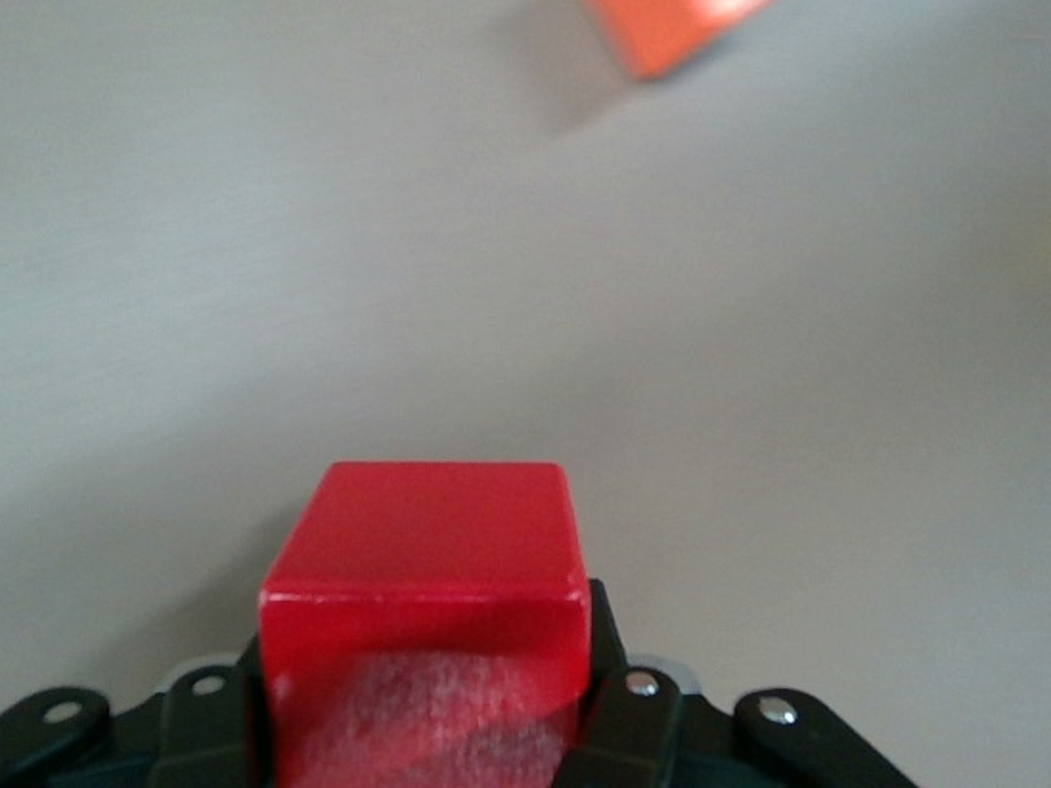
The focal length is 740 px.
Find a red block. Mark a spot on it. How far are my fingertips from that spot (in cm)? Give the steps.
Where the fingertips would meet: at (443, 617), depth: about 16.4 cm
Red block: at (427, 595), depth: about 10.8 cm
Ahead = object depth - fingertip depth = 10.8 - 16.4 = -5.6 cm
Right of the fingertips: about 0.1 cm
Down from the fingertips: about -2.4 cm
Total distance = sqrt(ahead^2 + right^2 + down^2) = sqrt((-5.6)^2 + 0.1^2 + (-2.4)^2) = 6.1 cm
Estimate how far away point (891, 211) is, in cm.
33.6
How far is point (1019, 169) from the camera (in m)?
0.371
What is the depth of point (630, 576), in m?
0.275
